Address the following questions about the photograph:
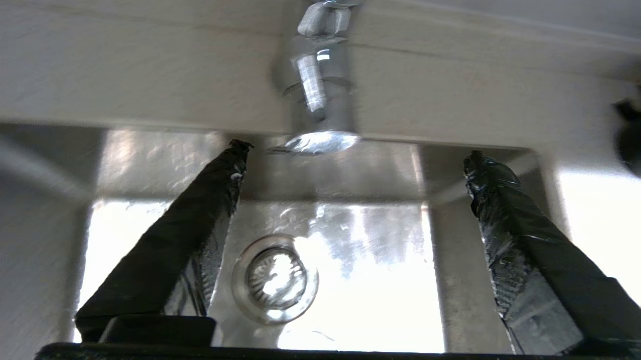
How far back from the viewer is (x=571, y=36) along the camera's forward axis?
11.75 inches

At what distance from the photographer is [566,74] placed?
1.077 feet

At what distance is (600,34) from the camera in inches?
11.75

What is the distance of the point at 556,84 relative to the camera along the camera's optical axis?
1.071 feet

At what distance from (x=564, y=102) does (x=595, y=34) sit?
0.205 feet

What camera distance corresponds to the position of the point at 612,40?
30.5 centimetres

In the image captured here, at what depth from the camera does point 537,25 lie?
0.954 ft

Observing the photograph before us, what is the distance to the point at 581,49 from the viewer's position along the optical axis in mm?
308

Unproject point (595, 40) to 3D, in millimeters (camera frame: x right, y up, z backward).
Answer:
(251, 131, -303)

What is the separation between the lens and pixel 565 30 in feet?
0.966

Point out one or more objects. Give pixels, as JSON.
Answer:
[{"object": "tap", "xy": [320, 85]}]

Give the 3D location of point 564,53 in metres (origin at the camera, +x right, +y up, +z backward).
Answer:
(0.229, 0.123, -0.312)
